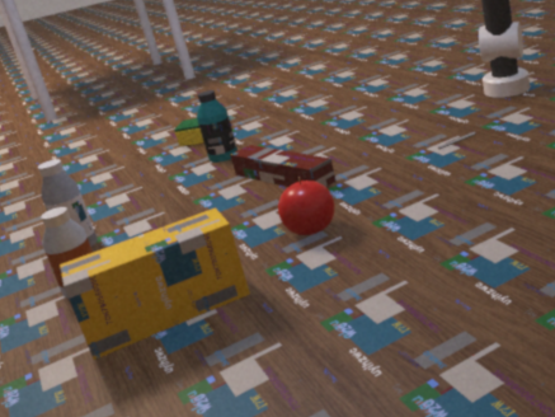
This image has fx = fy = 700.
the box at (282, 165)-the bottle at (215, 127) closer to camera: the box
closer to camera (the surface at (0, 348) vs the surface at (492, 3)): the surface at (0, 348)
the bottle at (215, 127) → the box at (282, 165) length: 8.8 inches
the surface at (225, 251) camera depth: 31.0 inches
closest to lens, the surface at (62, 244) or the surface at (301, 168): the surface at (62, 244)
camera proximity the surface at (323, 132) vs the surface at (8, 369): the surface at (8, 369)
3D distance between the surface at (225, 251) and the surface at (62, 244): 8.9 inches
